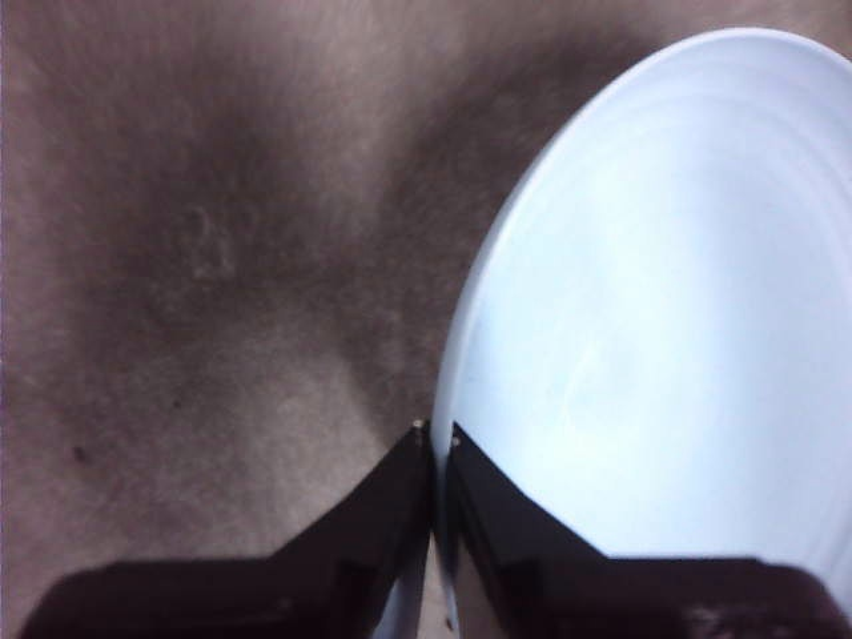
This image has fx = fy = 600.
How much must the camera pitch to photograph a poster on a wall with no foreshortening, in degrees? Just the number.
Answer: 77
